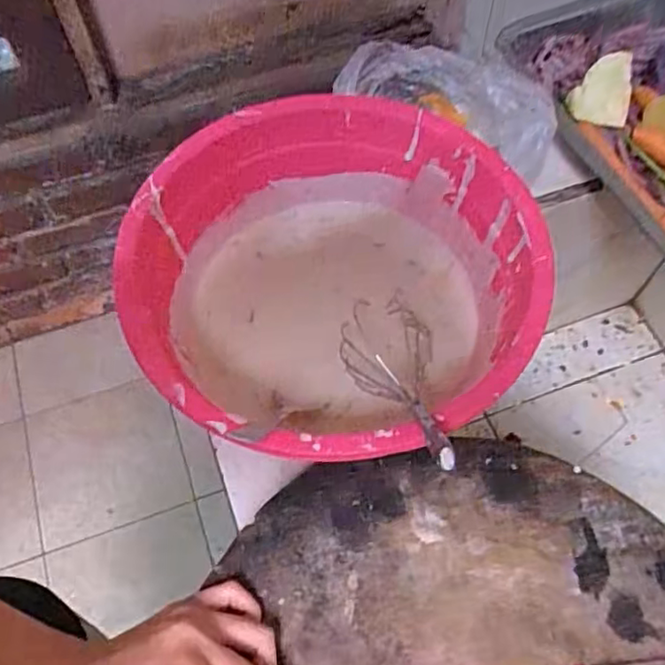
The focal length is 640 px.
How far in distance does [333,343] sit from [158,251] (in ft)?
0.448

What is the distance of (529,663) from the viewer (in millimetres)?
330

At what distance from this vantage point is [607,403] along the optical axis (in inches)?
30.34

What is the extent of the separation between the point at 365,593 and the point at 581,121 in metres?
0.437

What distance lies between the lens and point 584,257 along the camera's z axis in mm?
661

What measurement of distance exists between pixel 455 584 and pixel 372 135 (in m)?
0.315

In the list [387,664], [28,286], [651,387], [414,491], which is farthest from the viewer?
[28,286]

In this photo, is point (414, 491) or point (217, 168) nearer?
point (414, 491)

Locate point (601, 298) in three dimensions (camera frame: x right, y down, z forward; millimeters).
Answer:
(328, -41, 794)

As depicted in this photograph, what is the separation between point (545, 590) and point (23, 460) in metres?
1.164

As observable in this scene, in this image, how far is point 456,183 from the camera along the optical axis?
18.48 inches

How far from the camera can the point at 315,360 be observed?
0.447 metres

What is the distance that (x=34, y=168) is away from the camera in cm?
102.2

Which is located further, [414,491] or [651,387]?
[651,387]

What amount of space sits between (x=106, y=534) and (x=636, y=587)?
1.038 meters

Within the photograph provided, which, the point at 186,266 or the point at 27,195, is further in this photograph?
the point at 27,195

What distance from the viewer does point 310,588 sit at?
34.9 cm

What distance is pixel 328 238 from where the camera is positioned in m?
0.508

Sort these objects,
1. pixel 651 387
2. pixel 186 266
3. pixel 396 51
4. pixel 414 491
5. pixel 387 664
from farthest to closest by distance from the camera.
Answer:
pixel 651 387 → pixel 396 51 → pixel 186 266 → pixel 414 491 → pixel 387 664

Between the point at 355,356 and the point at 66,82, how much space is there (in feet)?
2.707

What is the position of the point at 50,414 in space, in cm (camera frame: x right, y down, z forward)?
(-58.1, 16.9, 127.8)

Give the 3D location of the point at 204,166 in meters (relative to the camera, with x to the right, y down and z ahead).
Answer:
(-0.093, -0.121, 0.460)

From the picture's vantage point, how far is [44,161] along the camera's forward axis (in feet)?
3.347
